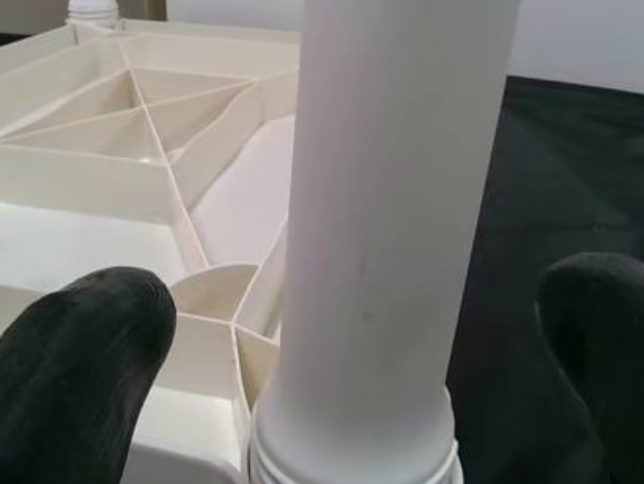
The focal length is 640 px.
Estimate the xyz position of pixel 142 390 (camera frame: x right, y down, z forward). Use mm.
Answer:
(-25, 20, 88)

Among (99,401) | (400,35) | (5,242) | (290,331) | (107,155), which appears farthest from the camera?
(107,155)

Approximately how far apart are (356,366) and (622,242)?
9.88 inches

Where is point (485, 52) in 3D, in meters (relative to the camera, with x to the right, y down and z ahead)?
(0.027, -0.031, 0.105)

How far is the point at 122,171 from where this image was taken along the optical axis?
0.327m

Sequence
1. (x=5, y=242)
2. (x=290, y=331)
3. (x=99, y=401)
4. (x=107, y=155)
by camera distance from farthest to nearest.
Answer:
(x=107, y=155) > (x=5, y=242) > (x=290, y=331) > (x=99, y=401)

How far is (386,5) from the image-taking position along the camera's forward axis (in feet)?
0.321

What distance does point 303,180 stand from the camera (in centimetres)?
11.6

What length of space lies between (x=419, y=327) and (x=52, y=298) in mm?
69

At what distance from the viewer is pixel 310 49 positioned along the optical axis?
107 mm

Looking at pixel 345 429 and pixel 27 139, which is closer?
pixel 345 429

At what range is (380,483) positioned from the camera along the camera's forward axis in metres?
0.136

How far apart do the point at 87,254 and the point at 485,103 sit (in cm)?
24.3

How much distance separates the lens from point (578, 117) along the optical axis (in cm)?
53.6

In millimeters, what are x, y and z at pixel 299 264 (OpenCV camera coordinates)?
(-4, 4, 122)

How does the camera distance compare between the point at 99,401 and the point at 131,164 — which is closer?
the point at 99,401

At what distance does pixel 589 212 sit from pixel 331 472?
27.8cm

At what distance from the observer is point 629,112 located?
0.554 m

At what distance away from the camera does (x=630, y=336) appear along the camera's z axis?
0.262 feet

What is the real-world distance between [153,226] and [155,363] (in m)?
0.243

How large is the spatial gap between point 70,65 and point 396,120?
478 mm

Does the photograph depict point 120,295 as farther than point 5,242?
No

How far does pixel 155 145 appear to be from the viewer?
0.382 metres
